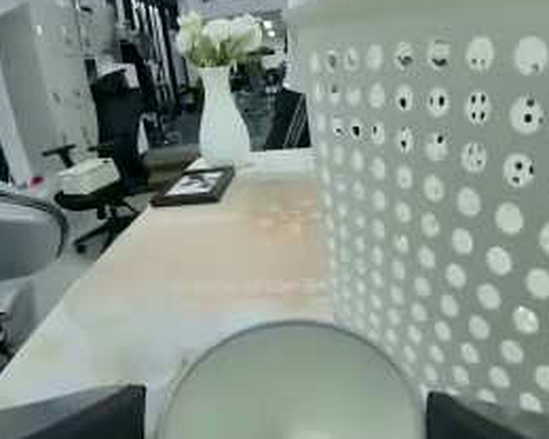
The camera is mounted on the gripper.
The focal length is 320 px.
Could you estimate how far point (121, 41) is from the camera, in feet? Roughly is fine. 11
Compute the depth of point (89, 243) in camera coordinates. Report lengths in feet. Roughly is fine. 7
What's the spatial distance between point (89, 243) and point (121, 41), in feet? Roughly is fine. 8
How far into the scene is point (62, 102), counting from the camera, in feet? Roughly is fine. 7
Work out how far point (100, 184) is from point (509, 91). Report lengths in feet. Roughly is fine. 7
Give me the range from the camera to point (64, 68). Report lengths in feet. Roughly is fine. 7
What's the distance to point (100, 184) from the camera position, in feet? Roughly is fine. 6
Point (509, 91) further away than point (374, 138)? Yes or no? no
